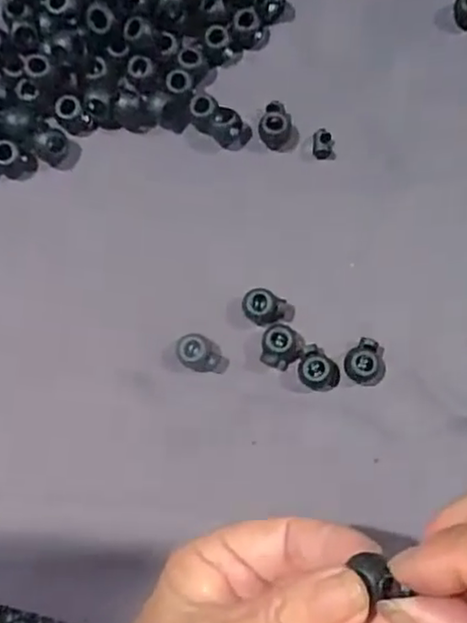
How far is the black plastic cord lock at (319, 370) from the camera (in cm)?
30.6
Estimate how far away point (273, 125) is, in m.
0.315
